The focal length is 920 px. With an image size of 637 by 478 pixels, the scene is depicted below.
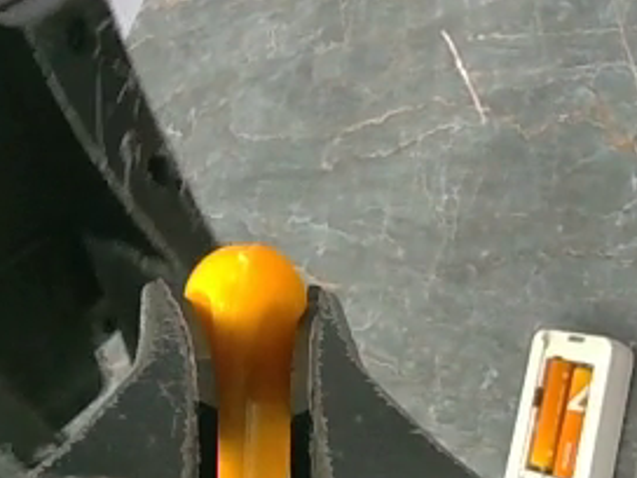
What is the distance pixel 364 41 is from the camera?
0.539 metres

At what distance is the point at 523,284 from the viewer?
0.414 meters

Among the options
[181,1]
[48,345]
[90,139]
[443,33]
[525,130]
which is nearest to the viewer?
[90,139]

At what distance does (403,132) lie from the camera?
1.619 ft

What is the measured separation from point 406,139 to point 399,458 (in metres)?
0.408

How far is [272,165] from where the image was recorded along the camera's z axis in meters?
0.563

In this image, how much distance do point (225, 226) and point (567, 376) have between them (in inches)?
10.71

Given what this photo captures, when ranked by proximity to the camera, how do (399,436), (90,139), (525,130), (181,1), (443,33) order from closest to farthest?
(399,436) → (90,139) → (525,130) → (443,33) → (181,1)

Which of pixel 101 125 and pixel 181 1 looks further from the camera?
pixel 181 1

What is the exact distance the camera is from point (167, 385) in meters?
0.111

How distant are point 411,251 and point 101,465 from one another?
38.5 cm

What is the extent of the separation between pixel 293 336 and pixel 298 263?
39.0 cm

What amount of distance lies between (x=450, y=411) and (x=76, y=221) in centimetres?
26.5

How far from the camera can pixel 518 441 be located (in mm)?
371

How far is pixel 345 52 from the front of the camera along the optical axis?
21.59 inches

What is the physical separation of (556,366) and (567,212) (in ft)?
0.248

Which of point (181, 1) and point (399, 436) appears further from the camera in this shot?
point (181, 1)

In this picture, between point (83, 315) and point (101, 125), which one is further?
point (83, 315)

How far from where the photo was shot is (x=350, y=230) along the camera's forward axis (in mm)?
499

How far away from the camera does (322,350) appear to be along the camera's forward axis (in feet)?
0.416

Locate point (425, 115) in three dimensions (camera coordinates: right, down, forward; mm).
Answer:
(56, -65, 486)

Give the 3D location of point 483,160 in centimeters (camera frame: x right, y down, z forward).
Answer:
(8.0, -3.8, 45.0)

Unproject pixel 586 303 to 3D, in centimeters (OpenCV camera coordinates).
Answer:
(11.2, 2.7, 39.0)
